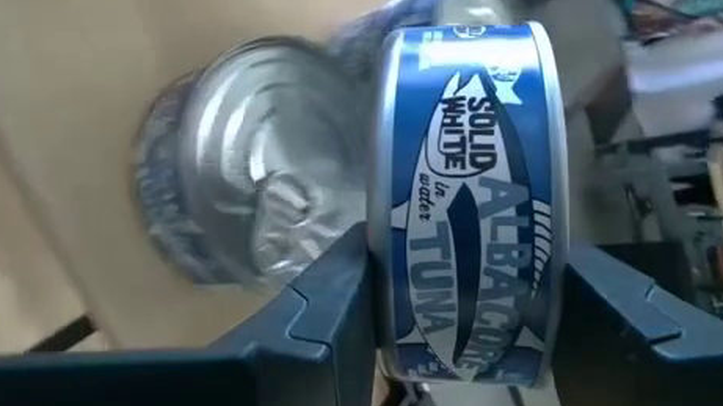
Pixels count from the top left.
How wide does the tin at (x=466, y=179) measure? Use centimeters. 3
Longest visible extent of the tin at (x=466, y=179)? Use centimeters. 6
